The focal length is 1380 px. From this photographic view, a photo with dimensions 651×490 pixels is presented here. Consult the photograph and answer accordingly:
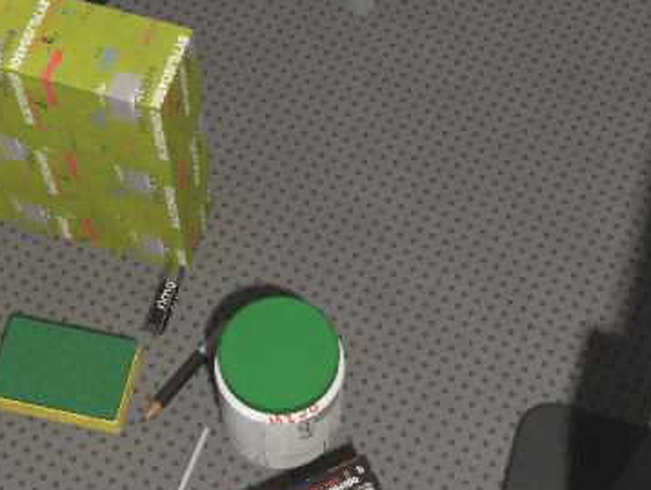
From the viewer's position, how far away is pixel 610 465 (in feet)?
2.931

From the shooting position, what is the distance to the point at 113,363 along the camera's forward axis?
900 millimetres

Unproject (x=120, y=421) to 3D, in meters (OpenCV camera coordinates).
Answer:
(-0.134, 0.116, 0.904)

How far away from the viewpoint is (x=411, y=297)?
37.70 inches

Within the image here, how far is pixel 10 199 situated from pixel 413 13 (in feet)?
1.121

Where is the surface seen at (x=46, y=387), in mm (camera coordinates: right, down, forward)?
(-181, 92, 892)

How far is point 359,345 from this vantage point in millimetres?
941

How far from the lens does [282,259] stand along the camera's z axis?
3.183ft

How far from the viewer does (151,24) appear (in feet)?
2.647

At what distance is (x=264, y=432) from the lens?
835mm

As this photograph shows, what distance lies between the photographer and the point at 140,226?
3.029 feet

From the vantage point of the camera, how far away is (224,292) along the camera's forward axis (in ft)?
3.143

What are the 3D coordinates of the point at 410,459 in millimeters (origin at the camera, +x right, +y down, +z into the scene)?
(55, 141, 904)
